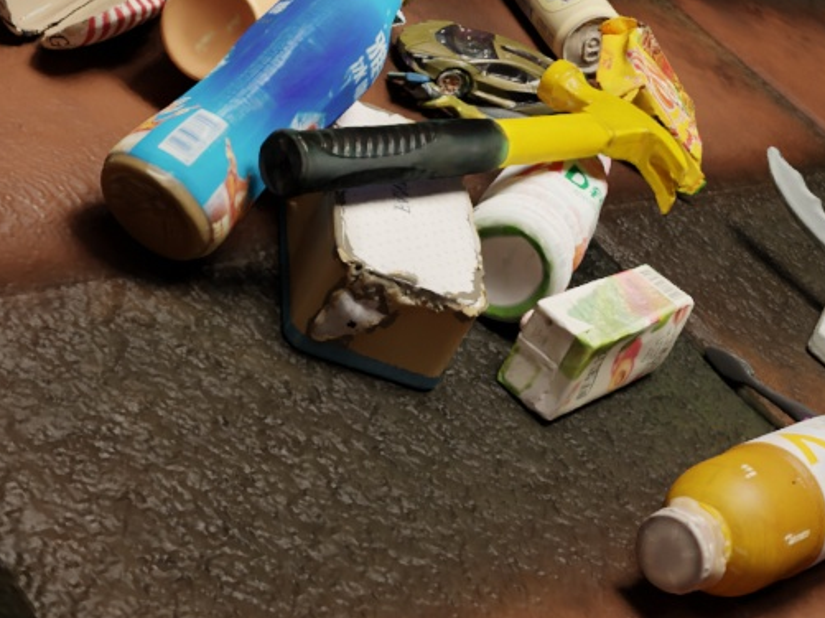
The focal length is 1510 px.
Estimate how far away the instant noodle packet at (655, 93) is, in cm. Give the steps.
Edges: (601, 23), (698, 188)
Actual size ~ 14.2 cm
Size in the image = sqrt((698 - 601)**2 + (188 - 23)**2) = 191 px
Depth = focal length * actual size / size in the image = 1510 * 14.2 / 191 = 112.3 cm
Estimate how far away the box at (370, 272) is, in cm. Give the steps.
Edges: (413, 181), (415, 388)
Actual size ~ 10.7 cm
Size in the image = sqrt((415 - 413)**2 + (388 - 181)**2) = 207 px
Depth = focal length * actual size / size in the image = 1510 * 10.7 / 207 = 78.1 cm
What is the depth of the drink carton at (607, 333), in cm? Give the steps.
Edges: (500, 383), (689, 295)
Actual size ~ 11.2 cm
Size in the image = sqrt((689 - 500)**2 + (383 - 295)**2) = 208 px
Depth = focal length * actual size / size in the image = 1510 * 11.2 / 208 = 81.3 cm
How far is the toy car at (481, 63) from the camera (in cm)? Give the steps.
Edges: (391, 52), (555, 60)
Actual size ~ 11.5 cm
Size in the image = sqrt((555 - 391)**2 + (60 - 52)**2) = 164 px
Depth = focal length * actual size / size in the image = 1510 * 11.5 / 164 = 105.9 cm
